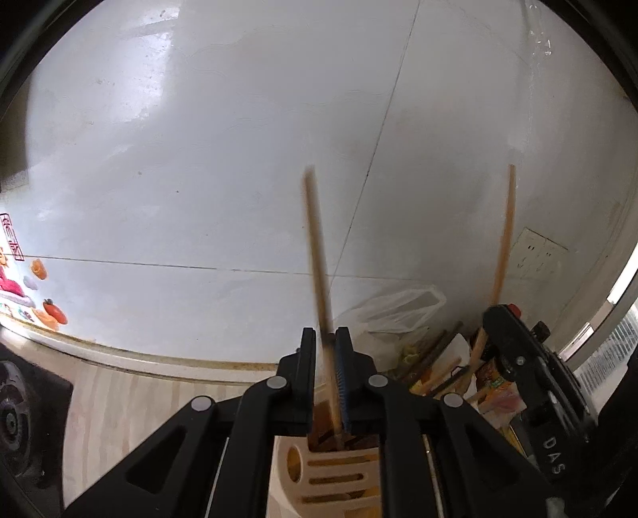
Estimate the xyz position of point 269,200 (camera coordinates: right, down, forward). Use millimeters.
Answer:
(-41, -55, 186)

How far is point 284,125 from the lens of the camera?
0.489ft

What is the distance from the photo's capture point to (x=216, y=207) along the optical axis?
180 millimetres

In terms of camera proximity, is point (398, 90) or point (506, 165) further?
point (506, 165)

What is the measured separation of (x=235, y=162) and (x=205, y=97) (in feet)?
0.19

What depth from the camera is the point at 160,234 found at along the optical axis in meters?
0.18

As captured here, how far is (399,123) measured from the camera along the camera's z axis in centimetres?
15.8

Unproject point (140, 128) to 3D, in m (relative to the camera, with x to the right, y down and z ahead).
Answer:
(-0.134, -0.105, 0.121)

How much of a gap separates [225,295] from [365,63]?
0.815ft

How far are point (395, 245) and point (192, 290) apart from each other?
21.6cm

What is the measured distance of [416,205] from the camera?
0.21 metres

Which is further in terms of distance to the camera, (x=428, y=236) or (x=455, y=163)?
(x=428, y=236)

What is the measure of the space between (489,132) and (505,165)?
5.0 cm

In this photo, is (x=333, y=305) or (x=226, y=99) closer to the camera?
(x=226, y=99)

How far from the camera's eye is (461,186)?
0.20 metres

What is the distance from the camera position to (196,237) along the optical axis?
0.19m

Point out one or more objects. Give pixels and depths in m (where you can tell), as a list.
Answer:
- stove burner (16,418)
- plastic bag (398,314): 0.300 m
- wooden counter (119,398)
- wooden chopstick (317,247)
- beige slotted utensil holder (335,474): 0.128 m

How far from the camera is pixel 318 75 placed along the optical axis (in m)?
0.13
